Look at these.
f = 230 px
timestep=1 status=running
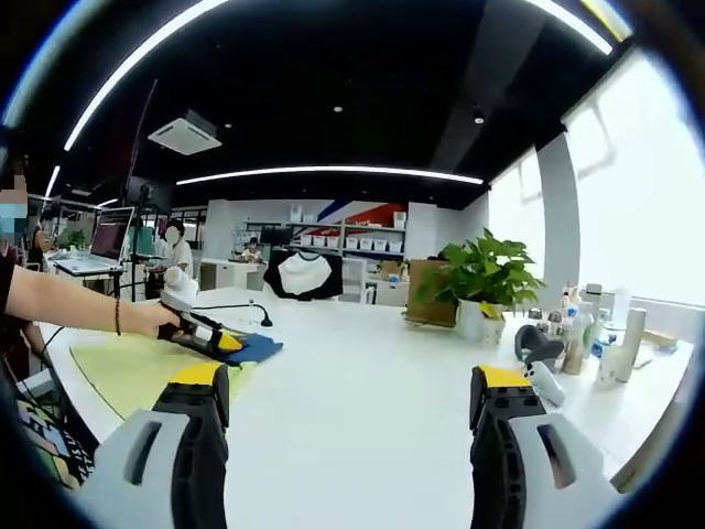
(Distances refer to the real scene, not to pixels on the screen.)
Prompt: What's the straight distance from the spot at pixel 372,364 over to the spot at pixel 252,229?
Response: approx 5.75m

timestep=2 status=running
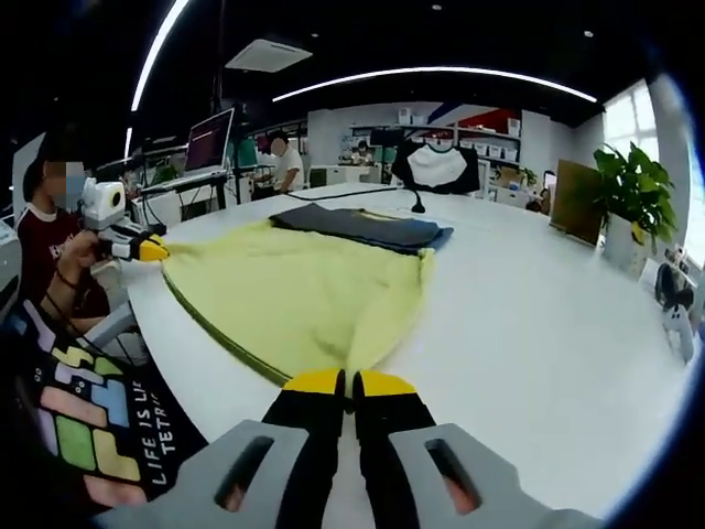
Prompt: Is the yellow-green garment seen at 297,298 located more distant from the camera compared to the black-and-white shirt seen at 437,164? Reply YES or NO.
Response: NO

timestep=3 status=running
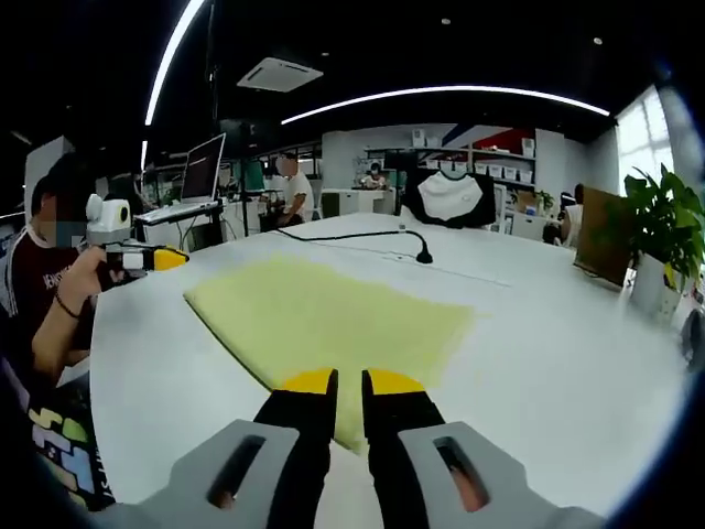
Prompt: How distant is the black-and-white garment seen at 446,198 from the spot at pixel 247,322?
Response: I get 1.02m.

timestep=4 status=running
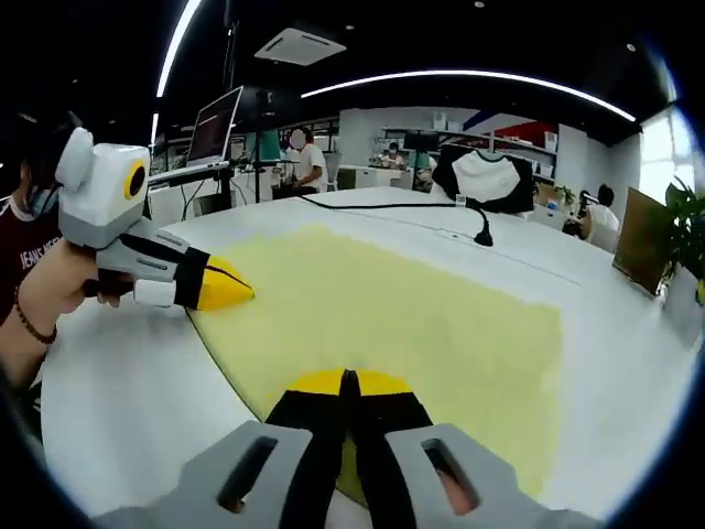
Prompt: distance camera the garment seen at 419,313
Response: Roughly 0.18m.

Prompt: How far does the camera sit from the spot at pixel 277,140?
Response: Approximately 1.55m.

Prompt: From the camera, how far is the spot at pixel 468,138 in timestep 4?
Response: The spot at pixel 468,138 in timestep 4 sits about 4.10m away.

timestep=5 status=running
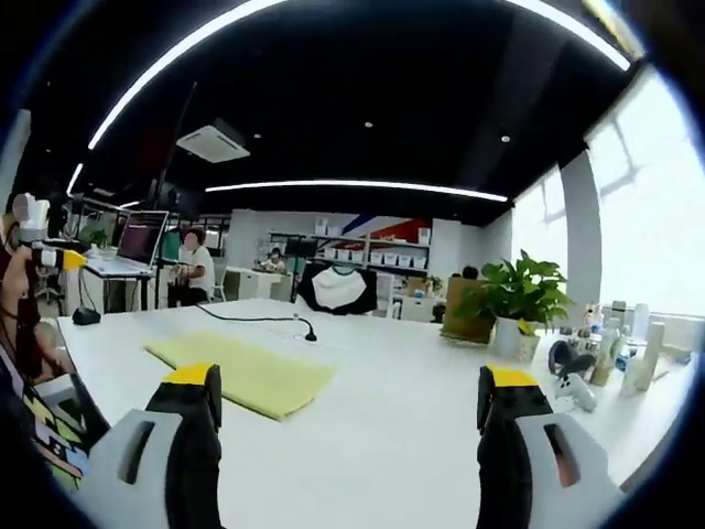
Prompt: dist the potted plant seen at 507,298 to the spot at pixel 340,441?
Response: approx 0.67m

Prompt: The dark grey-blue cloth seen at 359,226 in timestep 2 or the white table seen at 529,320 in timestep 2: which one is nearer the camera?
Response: That would be the white table.

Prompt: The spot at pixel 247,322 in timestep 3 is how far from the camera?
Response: About 0.26m.

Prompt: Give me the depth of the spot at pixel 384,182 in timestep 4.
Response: 3.47m, roughly.

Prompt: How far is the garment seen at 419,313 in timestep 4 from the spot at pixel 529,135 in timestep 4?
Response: About 5.43m.

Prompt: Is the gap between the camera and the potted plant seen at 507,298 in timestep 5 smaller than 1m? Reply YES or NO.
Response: YES

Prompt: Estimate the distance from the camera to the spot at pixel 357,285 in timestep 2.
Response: The spot at pixel 357,285 in timestep 2 sits about 0.24m away.

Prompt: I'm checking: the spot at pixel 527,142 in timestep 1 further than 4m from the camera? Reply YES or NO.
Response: NO

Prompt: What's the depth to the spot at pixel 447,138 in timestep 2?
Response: Depth: 4.33m.

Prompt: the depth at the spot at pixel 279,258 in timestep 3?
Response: The depth is 0.50m.

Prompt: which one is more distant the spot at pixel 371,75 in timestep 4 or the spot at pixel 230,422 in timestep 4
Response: The spot at pixel 371,75 in timestep 4 is the farther one.

